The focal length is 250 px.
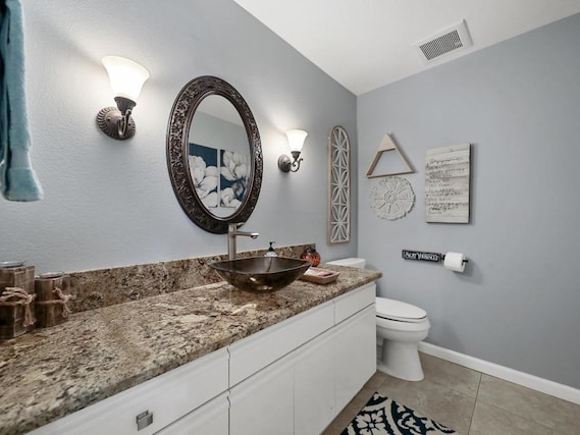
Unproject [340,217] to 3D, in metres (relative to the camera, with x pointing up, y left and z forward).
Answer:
(0.00, -0.50, 2.41)

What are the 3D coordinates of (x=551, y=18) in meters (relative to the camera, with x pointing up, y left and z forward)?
(1.35, -1.78, 1.64)

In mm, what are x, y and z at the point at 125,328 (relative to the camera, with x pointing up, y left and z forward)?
(-369, 544, 828)

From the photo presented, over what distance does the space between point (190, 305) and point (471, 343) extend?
2.20 m

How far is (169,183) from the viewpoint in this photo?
1256 mm

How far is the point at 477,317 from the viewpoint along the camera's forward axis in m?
1.94

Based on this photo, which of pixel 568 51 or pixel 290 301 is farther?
pixel 568 51

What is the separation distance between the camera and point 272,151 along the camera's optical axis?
5.89 ft

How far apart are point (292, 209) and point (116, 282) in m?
1.20

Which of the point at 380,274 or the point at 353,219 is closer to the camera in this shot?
the point at 380,274

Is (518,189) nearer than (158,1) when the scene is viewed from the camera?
No

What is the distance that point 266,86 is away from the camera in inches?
69.3

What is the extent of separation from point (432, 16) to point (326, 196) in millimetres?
1454

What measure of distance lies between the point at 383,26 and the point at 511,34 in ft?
3.12

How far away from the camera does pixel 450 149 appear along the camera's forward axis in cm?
205

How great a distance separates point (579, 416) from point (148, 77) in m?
3.07

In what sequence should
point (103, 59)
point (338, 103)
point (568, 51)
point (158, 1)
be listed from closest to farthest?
1. point (103, 59)
2. point (158, 1)
3. point (568, 51)
4. point (338, 103)

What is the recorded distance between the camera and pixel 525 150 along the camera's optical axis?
1.75 meters

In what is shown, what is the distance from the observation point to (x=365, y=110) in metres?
2.61

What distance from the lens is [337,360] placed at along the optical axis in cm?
134

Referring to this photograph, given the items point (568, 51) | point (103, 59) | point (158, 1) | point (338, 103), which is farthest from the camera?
point (338, 103)

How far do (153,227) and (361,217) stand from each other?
201 centimetres

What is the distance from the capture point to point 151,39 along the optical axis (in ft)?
3.96
